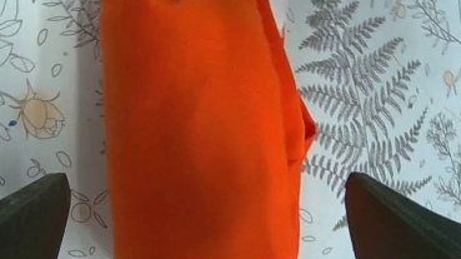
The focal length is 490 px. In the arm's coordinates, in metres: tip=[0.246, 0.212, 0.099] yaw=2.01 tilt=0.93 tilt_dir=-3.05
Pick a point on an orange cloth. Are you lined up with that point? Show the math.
Orange cloth: at (211, 129)
Going straight down, the gripper lands at: (170, 173)
Error right in the image ≈ 0.014 m
Error up in the image ≈ 0.016 m
Image right, in the arm's axes = (cos(yaw), sin(yaw)) = (cos(2.01), sin(2.01)) = (-0.425, 0.905)
Image up, in the arm's axes = (-sin(yaw), cos(yaw)) = (-0.905, -0.425)
Move = error right × image right + error up × image up = 0.014 × (-0.425, 0.905) + 0.016 × (-0.905, -0.425) = (-0.020, 0.006) m
Goal = tip + move = (0.246, 0.212) + (-0.020, 0.006) = (0.226, 0.218) m
Length of the move = √((-0.020)² + 0.006²) = 0.021 m
Lined up (within 0.02 m)? 0.021 ≥ 0.02, so no
